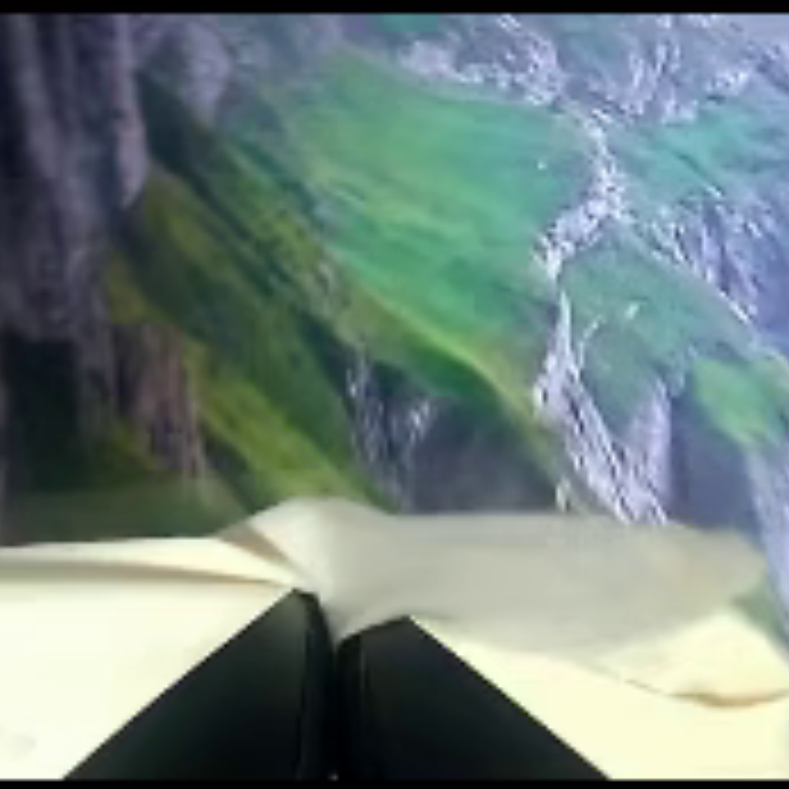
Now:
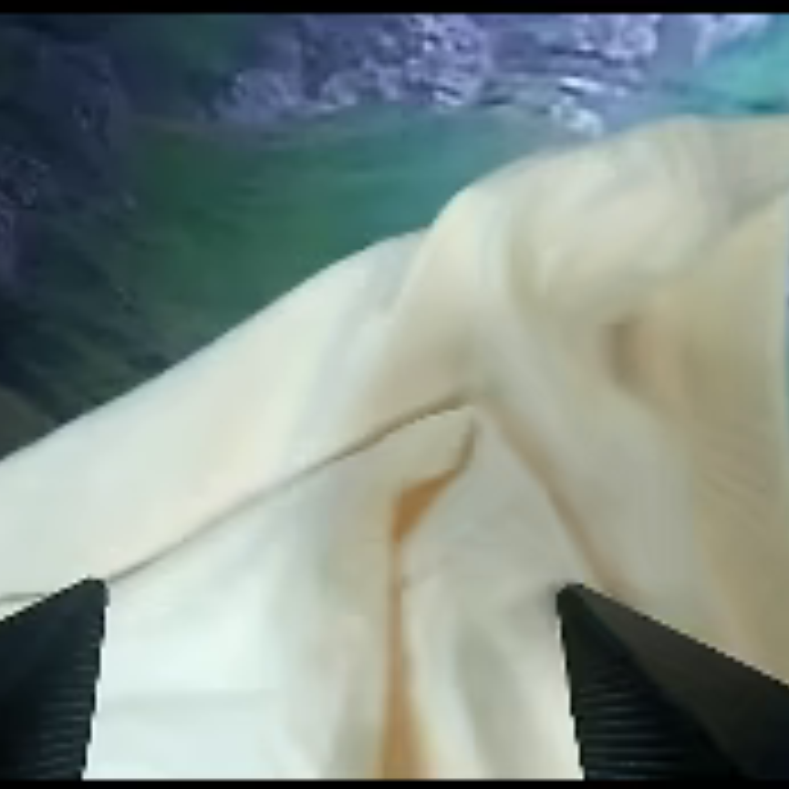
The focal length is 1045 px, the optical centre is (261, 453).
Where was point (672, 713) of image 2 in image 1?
on the gripper
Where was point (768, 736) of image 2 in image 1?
on the gripper
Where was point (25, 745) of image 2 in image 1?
on the gripper
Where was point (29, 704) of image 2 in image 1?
on the gripper
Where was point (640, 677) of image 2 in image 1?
on the gripper
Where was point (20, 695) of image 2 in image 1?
on the gripper
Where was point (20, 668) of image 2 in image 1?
on the gripper
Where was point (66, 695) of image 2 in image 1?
on the gripper
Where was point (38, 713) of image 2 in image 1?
on the gripper
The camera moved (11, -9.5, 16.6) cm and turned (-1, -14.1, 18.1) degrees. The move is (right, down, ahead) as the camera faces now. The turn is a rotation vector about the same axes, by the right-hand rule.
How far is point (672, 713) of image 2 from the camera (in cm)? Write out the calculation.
Same point in image 1: it moves with the camera, so can't triangulate
Estimated depth ≈ 12.4 cm
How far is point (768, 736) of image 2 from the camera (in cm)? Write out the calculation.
Same point in image 1: it moves with the camera, so can't triangulate
Estimated depth ≈ 10.8 cm
